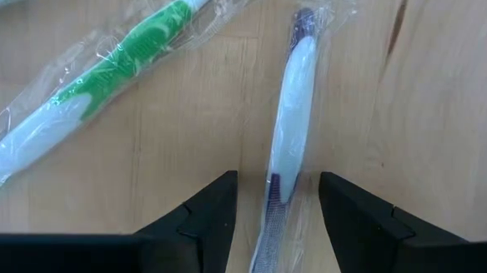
left-right and up-down from the gripper's centerline to the wrapped white-and-purple toothbrush at (288, 141) (centimeters) = right by 0.2 / up by 2.1
